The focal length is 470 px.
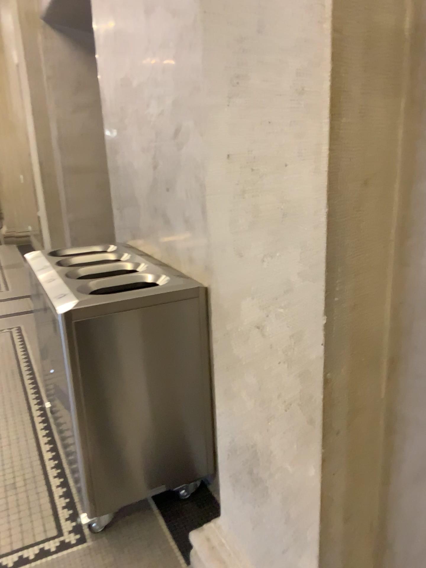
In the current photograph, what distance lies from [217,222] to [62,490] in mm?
1639

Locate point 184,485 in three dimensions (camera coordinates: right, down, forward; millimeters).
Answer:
(-134, 918, 2121)

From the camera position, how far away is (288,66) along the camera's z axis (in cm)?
93

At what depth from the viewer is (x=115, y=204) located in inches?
115

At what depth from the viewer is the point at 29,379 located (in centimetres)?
332

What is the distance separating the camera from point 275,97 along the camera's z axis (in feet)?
3.23

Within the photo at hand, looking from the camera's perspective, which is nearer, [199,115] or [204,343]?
[199,115]

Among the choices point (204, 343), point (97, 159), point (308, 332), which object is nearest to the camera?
point (308, 332)

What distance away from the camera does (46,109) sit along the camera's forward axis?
452 centimetres

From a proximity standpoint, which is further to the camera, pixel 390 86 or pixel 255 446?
pixel 255 446

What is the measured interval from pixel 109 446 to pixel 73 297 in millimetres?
605

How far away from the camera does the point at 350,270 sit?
3.18ft

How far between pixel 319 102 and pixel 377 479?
0.89m

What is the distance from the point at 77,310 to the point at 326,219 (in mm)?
1072

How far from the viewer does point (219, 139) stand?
1222 mm

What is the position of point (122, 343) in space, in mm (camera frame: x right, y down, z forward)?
(-349, 234, 1789)

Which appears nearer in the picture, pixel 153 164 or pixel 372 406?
pixel 372 406

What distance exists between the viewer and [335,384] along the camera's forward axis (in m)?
1.02

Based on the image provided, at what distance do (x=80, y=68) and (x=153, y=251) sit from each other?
2.81m

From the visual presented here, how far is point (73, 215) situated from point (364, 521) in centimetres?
422

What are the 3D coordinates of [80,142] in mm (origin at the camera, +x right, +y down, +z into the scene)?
(-1297, -1358, 4551)

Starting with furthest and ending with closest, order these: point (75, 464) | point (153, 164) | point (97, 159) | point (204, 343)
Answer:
1. point (97, 159)
2. point (75, 464)
3. point (153, 164)
4. point (204, 343)

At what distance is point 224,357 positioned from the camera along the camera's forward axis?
1422 mm
